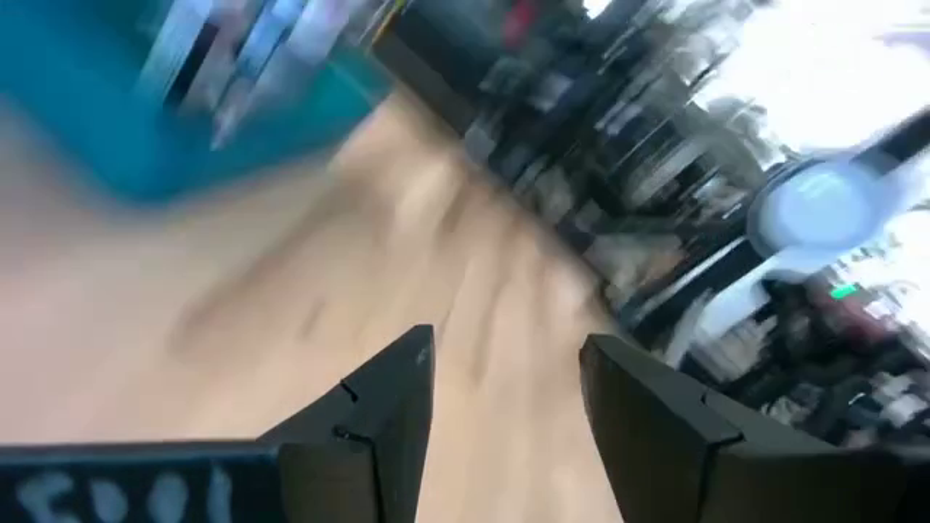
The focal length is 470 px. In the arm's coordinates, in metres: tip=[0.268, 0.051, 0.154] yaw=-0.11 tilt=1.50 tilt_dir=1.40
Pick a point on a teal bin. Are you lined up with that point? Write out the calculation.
Teal bin: at (134, 135)
Spot straight below the gripper: below the picture
Gap right in the picture ≈ -0.140 m
Gap up in the picture ≈ 0.118 m
Picture right, in the arm's axes = (cos(yaw), sin(yaw)) = (cos(-0.11), sin(-0.11)) = (0.994, -0.110)
Picture up, in the arm's axes = (-sin(yaw), cos(yaw)) = (0.110, 0.994)
Move = gap right * picture right + gap up * picture up = -0.140 * (0.994, -0.110) + 0.118 * (0.110, 0.994) = (-0.126, 0.133) m
Target = tip + move = (0.268, 0.051) + (-0.126, 0.133) = (0.142, 0.184) m
Length of the move = sqrt((-0.126)^2 + 0.133^2) = 0.183 m
Lined up (within 0.02 m)? 0.183 >= 0.02, so no
